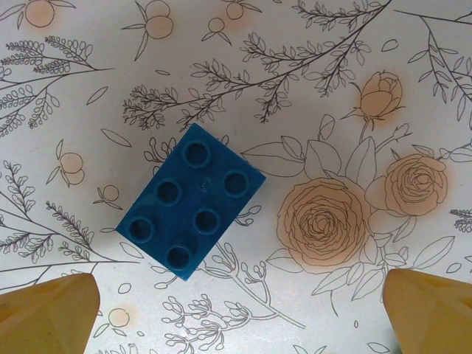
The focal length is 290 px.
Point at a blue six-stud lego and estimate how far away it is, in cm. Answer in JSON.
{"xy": [190, 210], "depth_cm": 10.0}
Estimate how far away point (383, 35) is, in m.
0.113
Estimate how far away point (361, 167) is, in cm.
11.8
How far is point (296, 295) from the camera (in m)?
0.123
